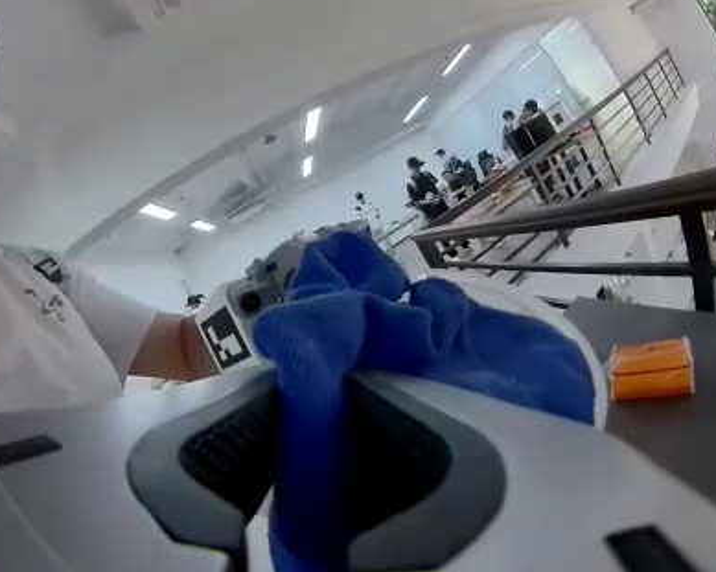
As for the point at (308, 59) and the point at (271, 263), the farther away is the point at (308, 59).
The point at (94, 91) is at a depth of 1.170m.
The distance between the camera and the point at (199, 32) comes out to 1.297m.
